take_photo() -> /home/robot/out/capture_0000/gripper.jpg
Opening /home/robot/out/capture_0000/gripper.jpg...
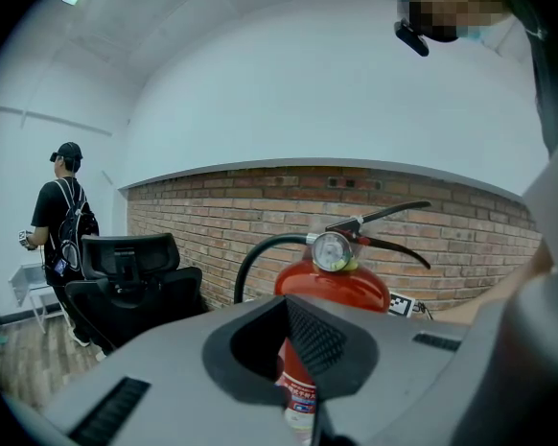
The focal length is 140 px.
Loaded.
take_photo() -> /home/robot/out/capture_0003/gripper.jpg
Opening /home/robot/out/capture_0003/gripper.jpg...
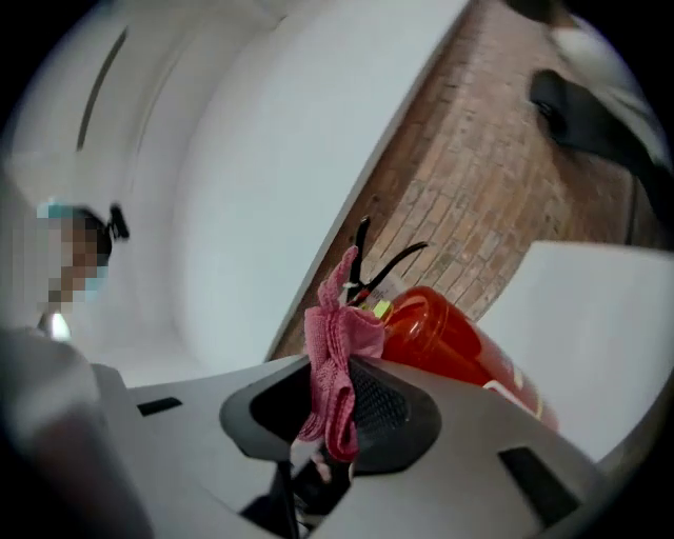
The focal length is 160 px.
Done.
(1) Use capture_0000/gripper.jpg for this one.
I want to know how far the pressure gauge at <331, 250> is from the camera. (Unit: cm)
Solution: 12.4 cm
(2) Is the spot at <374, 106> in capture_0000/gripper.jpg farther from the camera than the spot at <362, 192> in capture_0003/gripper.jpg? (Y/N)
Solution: N
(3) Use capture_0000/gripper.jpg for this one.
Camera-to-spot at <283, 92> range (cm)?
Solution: 50.0 cm
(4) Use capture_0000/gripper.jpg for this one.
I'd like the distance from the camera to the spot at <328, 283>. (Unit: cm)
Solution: 12.1 cm
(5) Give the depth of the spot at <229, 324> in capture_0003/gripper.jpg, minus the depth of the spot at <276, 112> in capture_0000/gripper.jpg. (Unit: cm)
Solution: 46.7 cm
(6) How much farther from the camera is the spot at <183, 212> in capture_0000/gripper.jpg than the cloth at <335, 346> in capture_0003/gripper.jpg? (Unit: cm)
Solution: 81.5 cm
